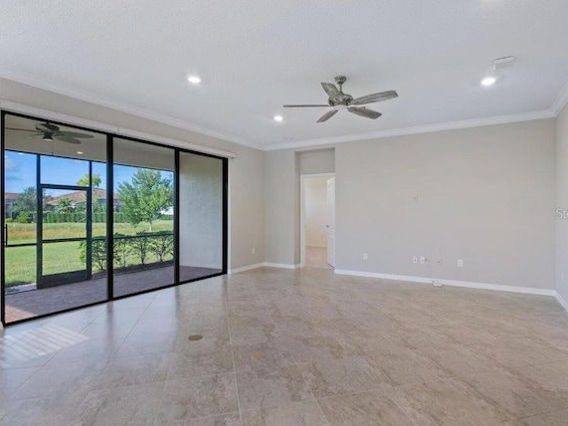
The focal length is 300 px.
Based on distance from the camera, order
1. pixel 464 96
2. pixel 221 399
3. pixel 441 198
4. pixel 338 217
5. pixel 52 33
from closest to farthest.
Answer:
pixel 221 399 < pixel 52 33 < pixel 464 96 < pixel 441 198 < pixel 338 217

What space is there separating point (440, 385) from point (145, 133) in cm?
491

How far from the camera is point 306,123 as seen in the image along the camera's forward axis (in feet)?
17.7

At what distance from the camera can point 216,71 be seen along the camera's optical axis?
135 inches

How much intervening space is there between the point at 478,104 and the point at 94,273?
6.49 metres

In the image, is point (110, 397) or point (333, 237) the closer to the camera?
point (110, 397)

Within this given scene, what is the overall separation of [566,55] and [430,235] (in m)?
3.24

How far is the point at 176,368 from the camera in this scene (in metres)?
2.60

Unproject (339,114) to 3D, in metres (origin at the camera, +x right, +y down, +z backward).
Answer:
(0.90, -1.57, -4.86)

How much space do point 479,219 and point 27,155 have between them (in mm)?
6722

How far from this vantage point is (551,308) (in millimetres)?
3978

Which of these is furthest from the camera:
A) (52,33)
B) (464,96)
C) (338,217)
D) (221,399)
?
(338,217)

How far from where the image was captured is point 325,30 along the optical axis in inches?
103

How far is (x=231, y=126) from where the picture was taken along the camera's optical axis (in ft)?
18.7

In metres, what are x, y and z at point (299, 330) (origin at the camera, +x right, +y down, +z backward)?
(0.18, 1.31, -3.37)

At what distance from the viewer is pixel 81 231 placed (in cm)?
479

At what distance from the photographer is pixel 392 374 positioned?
243 centimetres

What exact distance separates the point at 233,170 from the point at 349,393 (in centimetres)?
511

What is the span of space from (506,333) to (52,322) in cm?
514

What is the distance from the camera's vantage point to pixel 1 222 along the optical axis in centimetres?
352

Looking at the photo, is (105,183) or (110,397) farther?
(105,183)

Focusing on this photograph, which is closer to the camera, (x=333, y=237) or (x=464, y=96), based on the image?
(x=464, y=96)

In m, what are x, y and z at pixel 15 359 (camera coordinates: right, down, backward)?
(-2.38, 1.30, -2.81)
